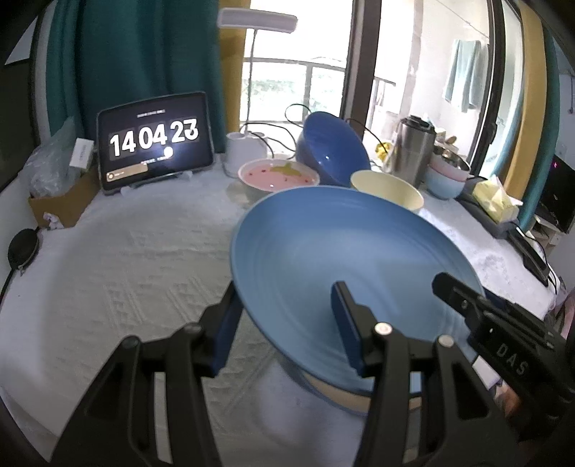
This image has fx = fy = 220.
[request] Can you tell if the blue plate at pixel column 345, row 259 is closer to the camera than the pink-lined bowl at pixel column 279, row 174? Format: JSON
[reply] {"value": true}
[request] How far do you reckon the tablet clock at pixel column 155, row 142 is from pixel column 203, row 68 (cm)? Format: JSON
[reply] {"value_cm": 18.4}
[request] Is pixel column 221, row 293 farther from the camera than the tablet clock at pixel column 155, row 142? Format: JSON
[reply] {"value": false}
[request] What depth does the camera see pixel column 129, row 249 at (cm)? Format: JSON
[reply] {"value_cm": 24.0}
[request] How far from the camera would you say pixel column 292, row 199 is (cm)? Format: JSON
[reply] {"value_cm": 17.6}
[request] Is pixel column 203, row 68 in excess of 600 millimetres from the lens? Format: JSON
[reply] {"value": false}
